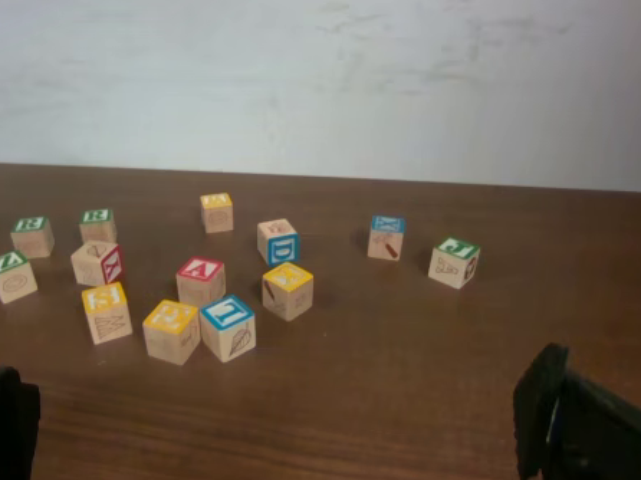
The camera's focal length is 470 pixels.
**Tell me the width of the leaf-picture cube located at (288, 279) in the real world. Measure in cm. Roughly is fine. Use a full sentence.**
The leaf-picture cube located at (288, 279) has a width of 4 centimeters.

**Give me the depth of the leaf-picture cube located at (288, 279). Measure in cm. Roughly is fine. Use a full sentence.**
In camera coordinates, the leaf-picture cube located at (288, 279) has a depth of 37 centimeters.

